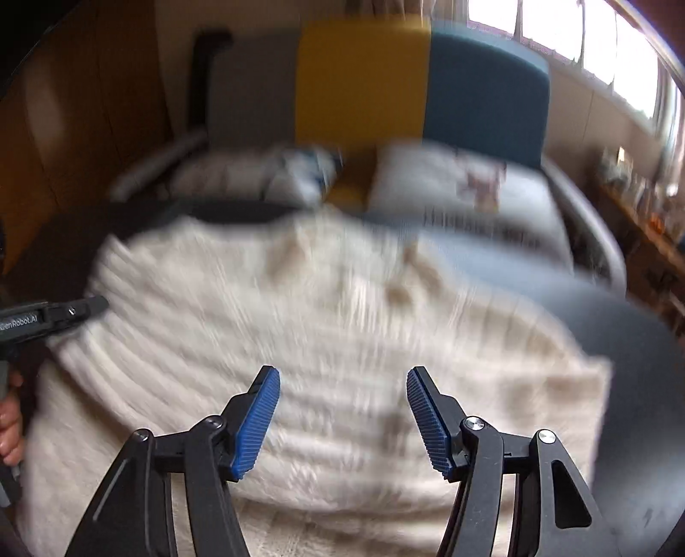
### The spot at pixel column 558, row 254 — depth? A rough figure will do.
I'd estimate 44 centimeters.

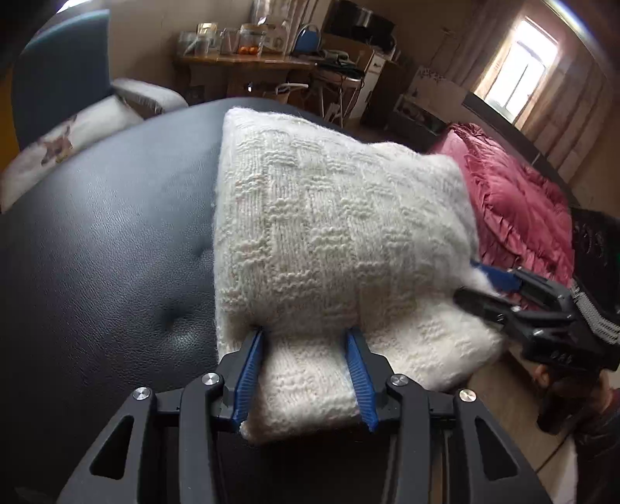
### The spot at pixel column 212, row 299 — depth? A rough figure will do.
I'd estimate 16 centimeters.

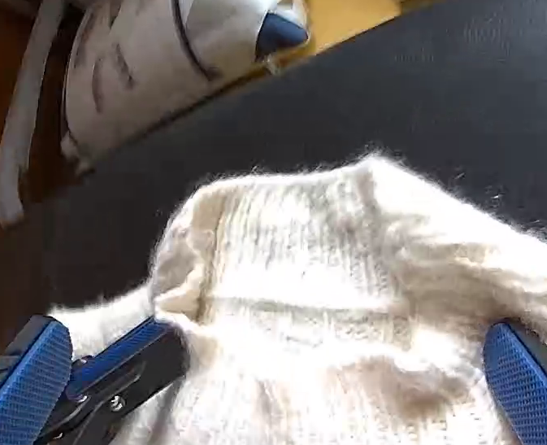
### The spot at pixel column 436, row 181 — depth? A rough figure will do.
I'd estimate 14 centimeters.

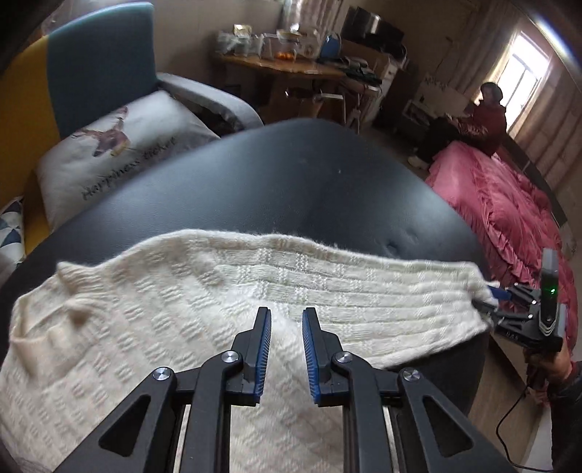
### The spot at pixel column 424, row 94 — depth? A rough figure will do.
I'd estimate 155 centimeters.

